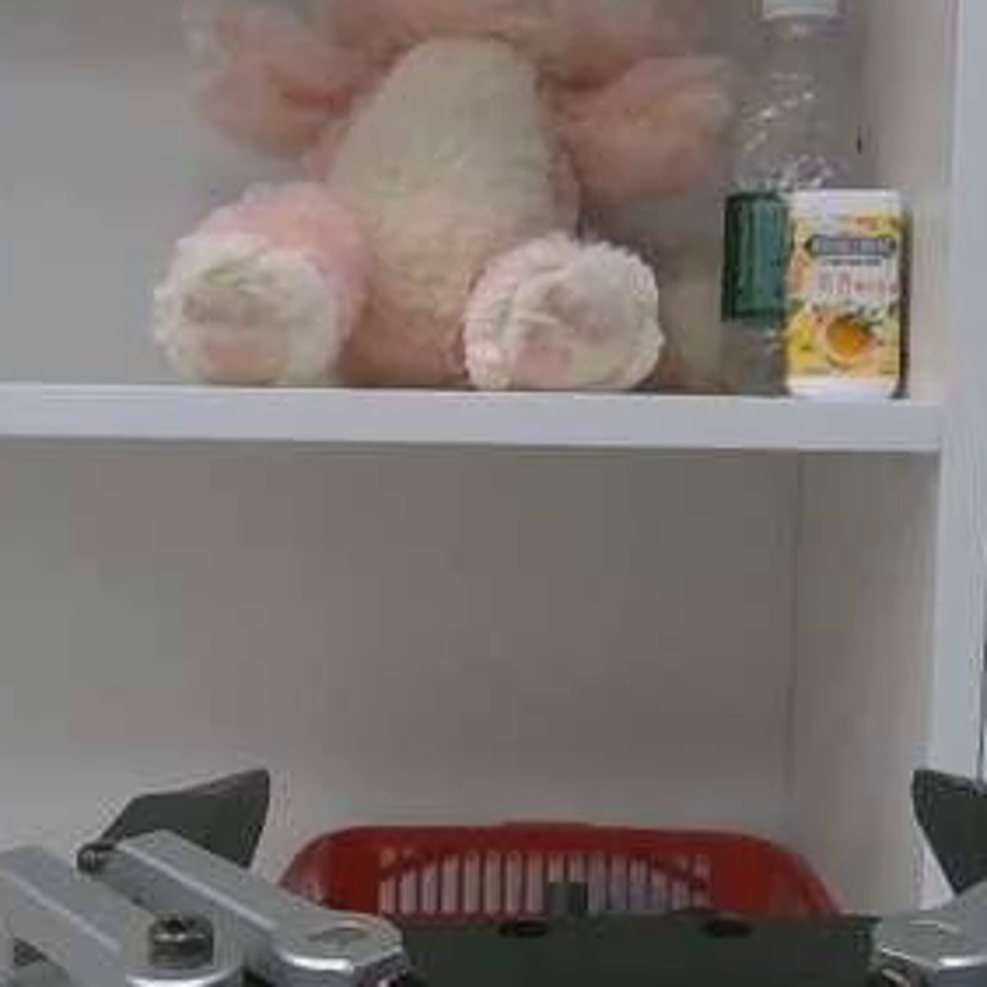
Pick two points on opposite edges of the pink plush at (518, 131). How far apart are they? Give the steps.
Actual span ~ 22.4 cm
Endpoints: (205, 89), (712, 157)
Span in pixels = sqrt((712 - 205)**2 + (157 - 89)**2) = 512 px
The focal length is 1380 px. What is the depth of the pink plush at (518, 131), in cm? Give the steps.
Depth = focal length * actual span / span in pixels = 1380 * 22.4 / 512 = 60.4 cm
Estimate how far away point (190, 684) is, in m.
0.736
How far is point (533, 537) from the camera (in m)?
0.733
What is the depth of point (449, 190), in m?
0.576
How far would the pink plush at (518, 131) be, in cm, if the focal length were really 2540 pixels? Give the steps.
Depth = focal length * actual span / span in pixels = 2540 * 22.4 / 512 = 111.1 cm
